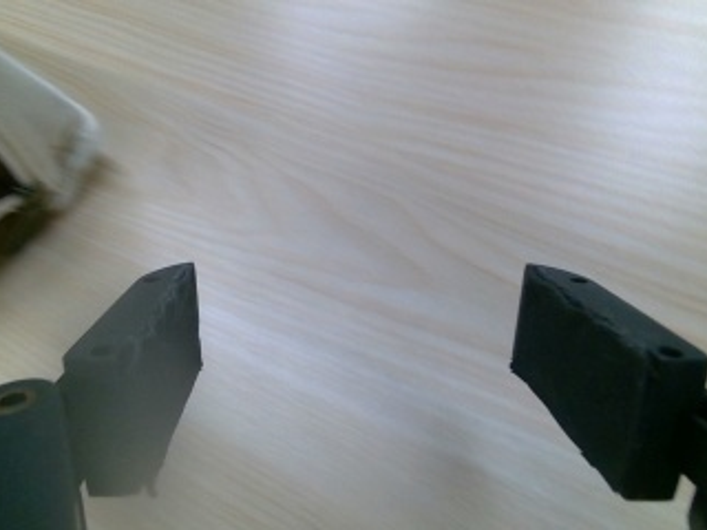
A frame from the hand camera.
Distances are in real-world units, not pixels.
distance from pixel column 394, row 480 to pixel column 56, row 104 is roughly 6.4 inches
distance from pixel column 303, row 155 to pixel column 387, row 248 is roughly 2.2 inches
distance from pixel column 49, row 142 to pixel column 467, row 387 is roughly 6.3 inches
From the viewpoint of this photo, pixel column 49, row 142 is 6.1 inches away.
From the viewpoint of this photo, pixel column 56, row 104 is 6.1 inches away.
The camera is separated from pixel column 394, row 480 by 5.3 inches.
